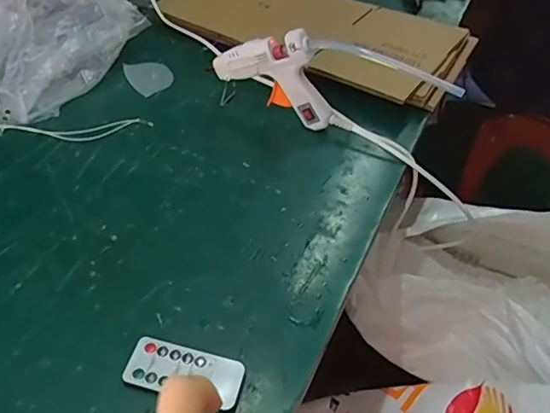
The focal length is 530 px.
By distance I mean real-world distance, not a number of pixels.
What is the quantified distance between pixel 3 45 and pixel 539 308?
829mm

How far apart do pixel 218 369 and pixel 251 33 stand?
0.560 metres

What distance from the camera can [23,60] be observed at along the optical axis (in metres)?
0.607

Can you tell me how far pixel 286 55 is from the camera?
22.03 inches

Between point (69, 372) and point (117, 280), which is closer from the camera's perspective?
point (69, 372)

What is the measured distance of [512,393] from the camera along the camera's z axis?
1.978 ft

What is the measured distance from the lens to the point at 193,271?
0.454 meters

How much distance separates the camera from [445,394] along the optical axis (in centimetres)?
65.6

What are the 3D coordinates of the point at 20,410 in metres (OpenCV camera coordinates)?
(-0.179, 0.143, 0.359)

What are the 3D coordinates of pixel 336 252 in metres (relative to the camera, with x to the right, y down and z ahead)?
(0.055, 0.041, 0.479)

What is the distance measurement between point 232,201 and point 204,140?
11.5 centimetres

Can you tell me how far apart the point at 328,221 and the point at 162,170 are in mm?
181

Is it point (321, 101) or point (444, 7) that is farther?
point (444, 7)

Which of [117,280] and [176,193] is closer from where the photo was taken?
[117,280]

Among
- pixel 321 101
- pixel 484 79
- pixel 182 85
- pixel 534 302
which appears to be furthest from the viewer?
pixel 484 79

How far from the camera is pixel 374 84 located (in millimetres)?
626

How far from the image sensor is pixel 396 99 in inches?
24.30

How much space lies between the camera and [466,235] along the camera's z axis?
36.17 inches

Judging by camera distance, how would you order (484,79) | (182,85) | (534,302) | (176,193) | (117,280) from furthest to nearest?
(484,79) → (534,302) → (182,85) → (176,193) → (117,280)

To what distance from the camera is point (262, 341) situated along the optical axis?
409 millimetres

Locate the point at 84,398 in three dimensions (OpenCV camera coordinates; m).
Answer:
(-0.136, 0.137, 0.369)

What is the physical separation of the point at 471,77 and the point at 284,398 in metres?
1.293

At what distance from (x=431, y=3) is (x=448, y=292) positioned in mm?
499
